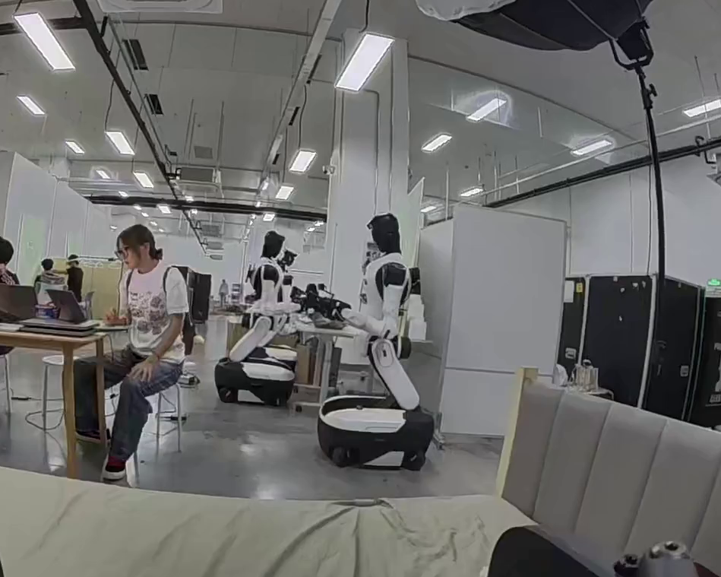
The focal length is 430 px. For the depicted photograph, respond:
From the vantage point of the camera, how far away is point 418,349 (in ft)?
12.230

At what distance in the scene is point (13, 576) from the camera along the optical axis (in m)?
0.434

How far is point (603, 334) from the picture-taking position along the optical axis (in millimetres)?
3940

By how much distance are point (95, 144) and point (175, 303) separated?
6.671 m

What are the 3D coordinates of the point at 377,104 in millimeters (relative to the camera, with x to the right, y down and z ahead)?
(361, -2729, 6177)

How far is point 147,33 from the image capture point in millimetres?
5514

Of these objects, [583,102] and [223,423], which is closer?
[223,423]

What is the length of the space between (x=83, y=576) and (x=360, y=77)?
4.782 meters

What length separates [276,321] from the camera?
3788 mm

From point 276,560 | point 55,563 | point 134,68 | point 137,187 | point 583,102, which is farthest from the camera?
point 137,187

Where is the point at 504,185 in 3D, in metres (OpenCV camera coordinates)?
(3.074, -2.129, 8.736)

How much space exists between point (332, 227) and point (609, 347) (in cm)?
393.0

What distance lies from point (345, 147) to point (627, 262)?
15.526 ft

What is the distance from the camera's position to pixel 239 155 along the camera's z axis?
8.396 metres

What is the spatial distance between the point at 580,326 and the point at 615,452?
12.914ft

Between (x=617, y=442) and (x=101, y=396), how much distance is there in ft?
7.113

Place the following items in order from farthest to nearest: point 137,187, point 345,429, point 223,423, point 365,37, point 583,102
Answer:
point 137,187
point 583,102
point 365,37
point 223,423
point 345,429

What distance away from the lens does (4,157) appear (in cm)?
503.7

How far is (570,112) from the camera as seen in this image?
293.00 inches

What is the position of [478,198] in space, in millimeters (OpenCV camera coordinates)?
(2459, -1831, 8696)

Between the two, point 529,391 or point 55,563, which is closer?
point 55,563

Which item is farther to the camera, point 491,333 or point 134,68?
point 134,68

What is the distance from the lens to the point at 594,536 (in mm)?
789
